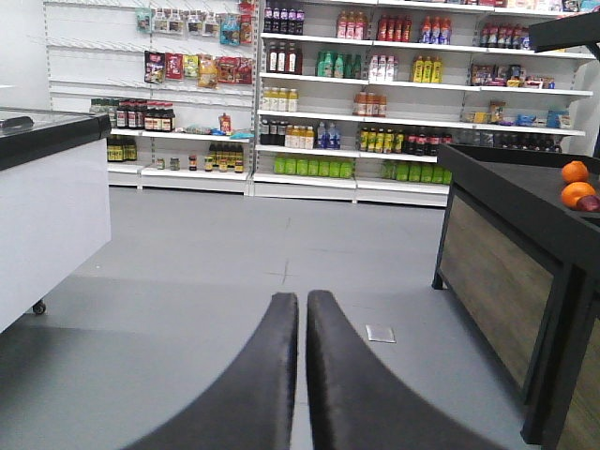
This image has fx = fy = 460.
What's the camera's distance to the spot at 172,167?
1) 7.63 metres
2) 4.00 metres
2
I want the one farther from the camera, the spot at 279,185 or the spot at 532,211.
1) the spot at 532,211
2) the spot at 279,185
2
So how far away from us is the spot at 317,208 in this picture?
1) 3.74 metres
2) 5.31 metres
1
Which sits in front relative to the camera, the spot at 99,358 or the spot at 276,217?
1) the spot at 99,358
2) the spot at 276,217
1
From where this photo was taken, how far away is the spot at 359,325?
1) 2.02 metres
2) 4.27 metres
1
